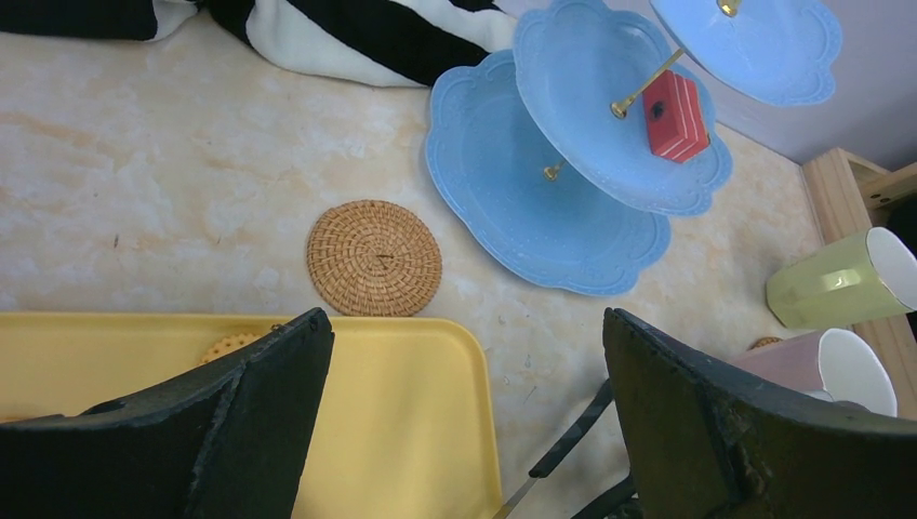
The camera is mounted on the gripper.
which closer to hand, the pink cup at (835, 354) or the yellow-green cup at (848, 285): pink cup
